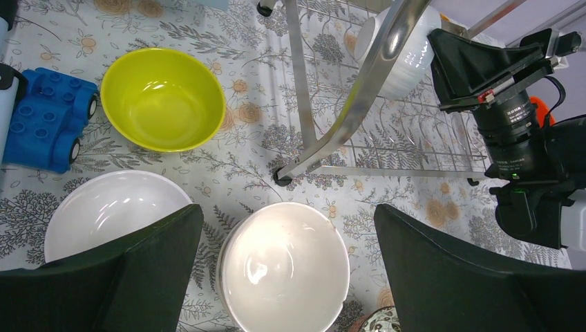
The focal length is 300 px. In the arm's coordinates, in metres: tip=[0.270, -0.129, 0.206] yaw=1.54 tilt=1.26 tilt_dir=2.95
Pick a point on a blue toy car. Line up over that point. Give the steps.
Blue toy car: at (54, 112)
Going straight down, the gripper lands at: (234, 232)
Error right in the picture ≈ -0.152 m
Error up in the picture ≈ 0.100 m
Picture right, in the arm's axes = (cos(yaw), sin(yaw)) = (cos(1.54), sin(1.54)) = (0.031, 1.000)
Picture up, in the arm's axes = (-sin(yaw), cos(yaw)) = (-1.000, 0.031)
Move = error right * picture right + error up * picture up = -0.152 * (0.031, 1.000) + 0.100 * (-1.000, 0.031) = (-0.105, -0.149) m
Target = tip + move = (0.270, -0.129) + (-0.105, -0.149) = (0.165, -0.278) m
Length of the move = sqrt((-0.105)^2 + (-0.149)^2) = 0.182 m
Lined up before the move (within 0.02 m)? 0.182 >= 0.02, so no
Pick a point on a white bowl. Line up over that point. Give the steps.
White bowl: at (125, 200)
Going straight down, the gripper lands at: (234, 232)
Error right in the picture ≈ -0.086 m
Error up in the picture ≈ 0.031 m
Picture right, in the arm's axes = (cos(yaw), sin(yaw)) = (cos(1.54), sin(1.54)) = (0.031, 1.000)
Picture up, in the arm's axes = (-sin(yaw), cos(yaw)) = (-1.000, 0.031)
Move = error right * picture right + error up * picture up = -0.086 * (0.031, 1.000) + 0.031 * (-1.000, 0.031) = (-0.034, -0.085) m
Target = tip + move = (0.270, -0.129) + (-0.034, -0.085) = (0.236, -0.214) m
Length of the move = sqrt((-0.034)^2 + (-0.085)^2) = 0.092 m
Lined up before the move (within 0.02 m)? 0.092 >= 0.02, so no
